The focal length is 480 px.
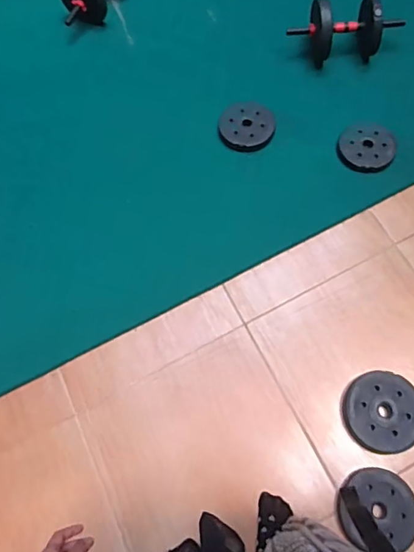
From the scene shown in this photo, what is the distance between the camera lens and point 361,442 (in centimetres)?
117.0

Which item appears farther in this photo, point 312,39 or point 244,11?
point 244,11

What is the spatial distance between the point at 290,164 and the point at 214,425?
2.499 ft

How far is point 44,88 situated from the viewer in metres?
1.500

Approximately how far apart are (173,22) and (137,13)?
0.428ft

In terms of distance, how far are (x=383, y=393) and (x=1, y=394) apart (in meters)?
0.962

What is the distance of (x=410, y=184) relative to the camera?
140.2cm

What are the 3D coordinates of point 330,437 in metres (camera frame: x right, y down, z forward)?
(0.297, 0.386, 1.188)

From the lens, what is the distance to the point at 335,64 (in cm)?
157.3

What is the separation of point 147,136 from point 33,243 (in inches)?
18.01

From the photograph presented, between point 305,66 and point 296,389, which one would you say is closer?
point 296,389

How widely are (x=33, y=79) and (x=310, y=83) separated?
902 mm

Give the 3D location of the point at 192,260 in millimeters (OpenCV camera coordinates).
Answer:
(-40, -47, 1350)

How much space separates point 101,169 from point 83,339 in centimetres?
48.7

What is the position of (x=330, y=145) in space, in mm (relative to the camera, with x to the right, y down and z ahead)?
(376, -400, 1434)

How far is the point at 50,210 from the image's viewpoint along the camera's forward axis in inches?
55.17

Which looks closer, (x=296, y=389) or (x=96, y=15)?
(x=296, y=389)

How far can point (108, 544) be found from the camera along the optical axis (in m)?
1.148

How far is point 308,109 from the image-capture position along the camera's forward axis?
4.883 ft

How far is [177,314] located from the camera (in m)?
1.331

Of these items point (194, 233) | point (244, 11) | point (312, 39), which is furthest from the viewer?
point (244, 11)

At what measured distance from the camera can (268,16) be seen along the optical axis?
1.678 meters

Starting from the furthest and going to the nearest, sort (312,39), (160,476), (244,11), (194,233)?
(244,11) > (312,39) > (194,233) > (160,476)
